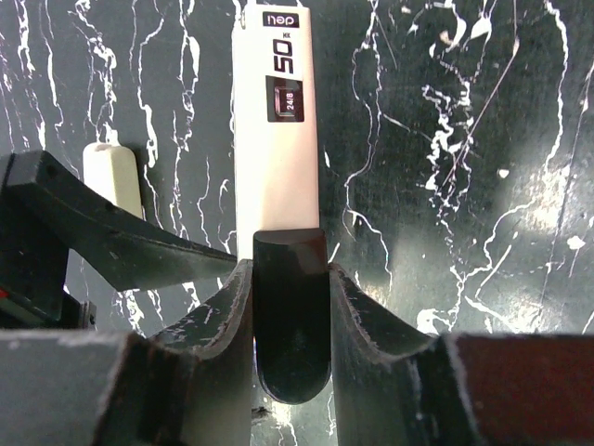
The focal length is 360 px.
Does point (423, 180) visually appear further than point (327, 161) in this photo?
No

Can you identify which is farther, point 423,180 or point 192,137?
point 192,137

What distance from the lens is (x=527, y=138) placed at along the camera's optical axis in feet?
0.59

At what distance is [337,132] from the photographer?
0.23 meters

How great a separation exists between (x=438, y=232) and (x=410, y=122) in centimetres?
6.6

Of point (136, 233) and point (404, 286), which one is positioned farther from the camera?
point (404, 286)

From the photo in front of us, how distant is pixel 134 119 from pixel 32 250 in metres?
0.20

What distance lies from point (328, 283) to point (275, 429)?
0.25 m

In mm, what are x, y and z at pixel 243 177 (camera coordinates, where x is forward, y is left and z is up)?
(127, 20, 17)

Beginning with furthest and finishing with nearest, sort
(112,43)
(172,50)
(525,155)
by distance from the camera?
(112,43) → (172,50) → (525,155)

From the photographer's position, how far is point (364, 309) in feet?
0.31

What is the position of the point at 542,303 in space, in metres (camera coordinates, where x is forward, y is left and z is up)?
(0.194, -0.130, -0.041)

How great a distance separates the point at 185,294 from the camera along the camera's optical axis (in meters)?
0.34

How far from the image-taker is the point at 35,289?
0.494 ft

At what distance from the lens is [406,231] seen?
8.74 inches

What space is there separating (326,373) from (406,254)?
0.11 m

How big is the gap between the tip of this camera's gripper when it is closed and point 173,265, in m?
0.09

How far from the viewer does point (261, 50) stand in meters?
0.12

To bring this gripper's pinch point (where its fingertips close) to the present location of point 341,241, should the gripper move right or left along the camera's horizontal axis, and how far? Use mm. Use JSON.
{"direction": "right", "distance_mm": 29}

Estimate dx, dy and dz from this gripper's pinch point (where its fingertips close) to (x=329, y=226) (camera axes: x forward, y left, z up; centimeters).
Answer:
(9.8, -2.1, 2.0)

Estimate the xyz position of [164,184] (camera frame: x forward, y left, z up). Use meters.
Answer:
(0.317, 0.119, 0.037)

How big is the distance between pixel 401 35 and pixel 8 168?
0.659ft

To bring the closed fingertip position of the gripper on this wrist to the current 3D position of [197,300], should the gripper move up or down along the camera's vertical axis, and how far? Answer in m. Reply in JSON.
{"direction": "down", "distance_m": 0.048}

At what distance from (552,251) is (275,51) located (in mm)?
169

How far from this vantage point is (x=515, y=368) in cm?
3.3

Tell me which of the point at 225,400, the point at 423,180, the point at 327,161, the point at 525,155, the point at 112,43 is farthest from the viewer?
the point at 112,43

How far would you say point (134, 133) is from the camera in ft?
1.06
